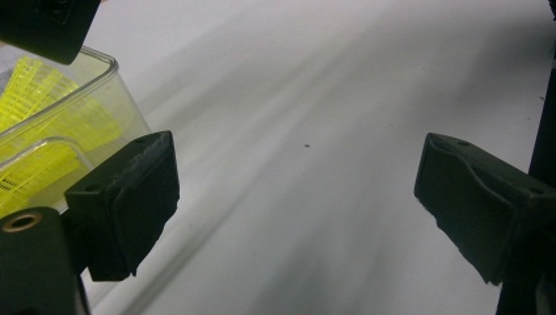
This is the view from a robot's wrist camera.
the surface at [100, 133] camera range - 12 cm
the surface at [248, 171] camera range - 17 cm
the surface at [113, 37] camera range - 32 cm
the surface at [467, 95] camera range - 20 cm
the surface at [425, 71] camera range - 22 cm
the surface at [467, 176] camera range - 7 cm
depth to the surface at [273, 83] - 23 cm
point-to-point distance the surface at [467, 95]–the surface at [113, 37] - 35 cm
